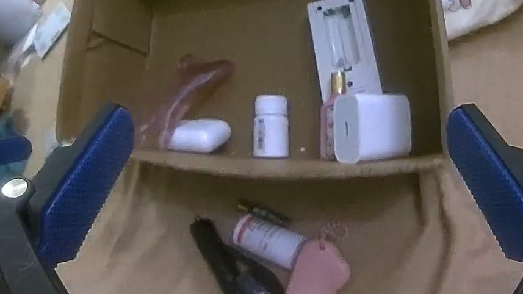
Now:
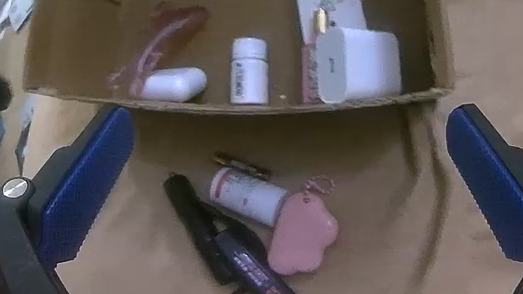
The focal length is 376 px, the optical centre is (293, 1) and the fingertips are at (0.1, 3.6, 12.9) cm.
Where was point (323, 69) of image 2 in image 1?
[338, 130]
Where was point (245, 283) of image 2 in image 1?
out of view
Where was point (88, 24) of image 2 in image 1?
[117, 76]
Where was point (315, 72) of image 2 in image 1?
[332, 131]
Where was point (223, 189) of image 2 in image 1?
[245, 234]
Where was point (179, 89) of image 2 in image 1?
[205, 142]
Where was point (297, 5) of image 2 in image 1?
[316, 66]
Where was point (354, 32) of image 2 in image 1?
[368, 98]
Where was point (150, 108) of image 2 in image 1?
[178, 161]
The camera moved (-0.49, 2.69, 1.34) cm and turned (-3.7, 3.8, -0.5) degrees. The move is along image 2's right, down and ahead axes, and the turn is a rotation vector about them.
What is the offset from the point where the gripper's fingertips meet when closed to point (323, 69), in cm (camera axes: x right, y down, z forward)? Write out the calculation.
Same point in image 1: (338, 130)
Lens distortion: too large to triangulate
Estimated depth ≈ 20.9 cm
Right of the camera = (x - centre x) · depth / focal length = (323 - 293) · 20.9 / 376 = 1.7 cm
Down from the camera = (y - centre y) · depth / focal length = (69 - 1) · 20.9 / 376 = 3.8 cm
Offset = (right, down, depth) - fingertips = (1.7, 3.8, 20.9) - (0.1, 3.6, 12.9) = (1.6, 0.2, 8.0) cm
Is that point where the fingertips would close? no
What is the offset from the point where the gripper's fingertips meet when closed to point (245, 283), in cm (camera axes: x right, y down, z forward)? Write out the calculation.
Same point in image 1: out of view, so can't triangulate
Estimated depth ≈ 17.5 cm
Right of the camera ≈ -2.9 cm
Down from the camera ≈ 16.7 cm
Offset = (right, down, depth) - fingertips = (-2.9, 16.7, 17.5) - (0.1, 3.6, 12.9) = (-3.0, 13.1, 4.6) cm
Is that point where the fingertips would close? no
